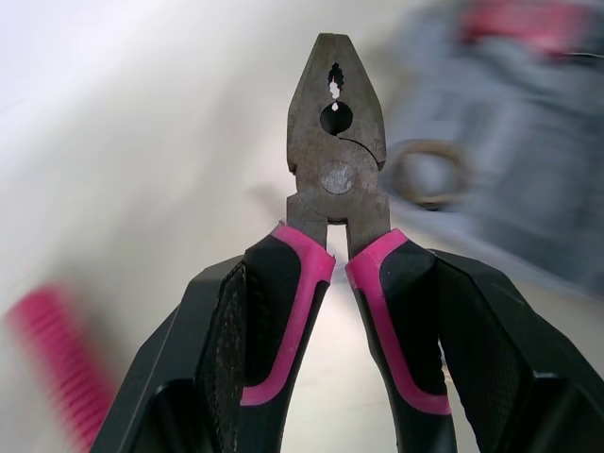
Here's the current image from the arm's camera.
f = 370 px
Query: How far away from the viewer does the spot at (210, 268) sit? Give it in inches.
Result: ~3.3 in.
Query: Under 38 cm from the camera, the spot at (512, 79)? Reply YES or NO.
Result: YES.
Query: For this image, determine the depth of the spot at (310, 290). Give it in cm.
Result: ~8.8 cm.
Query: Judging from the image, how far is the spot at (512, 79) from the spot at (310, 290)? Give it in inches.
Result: ~7.9 in.
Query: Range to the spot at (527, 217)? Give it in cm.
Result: ~19.4 cm.
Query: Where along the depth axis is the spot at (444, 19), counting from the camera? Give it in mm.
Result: ~235 mm.
